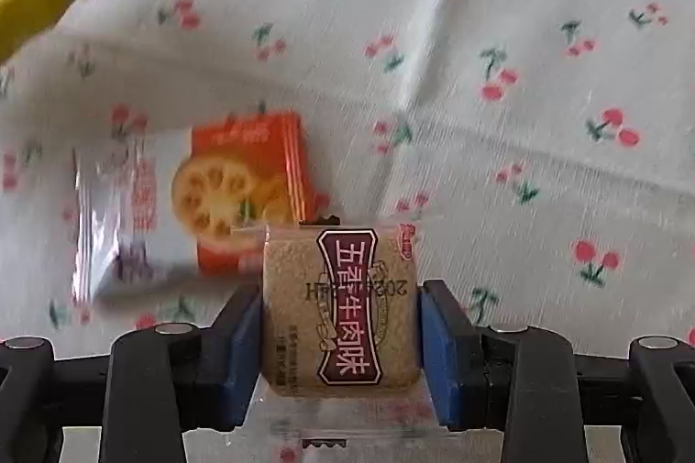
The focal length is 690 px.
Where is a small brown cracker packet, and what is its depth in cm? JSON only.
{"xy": [341, 326], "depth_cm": 12.5}
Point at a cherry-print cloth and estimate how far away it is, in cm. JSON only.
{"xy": [606, 28], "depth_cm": 22.0}
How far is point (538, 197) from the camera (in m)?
0.195
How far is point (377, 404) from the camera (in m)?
0.171
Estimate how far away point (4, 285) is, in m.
0.189
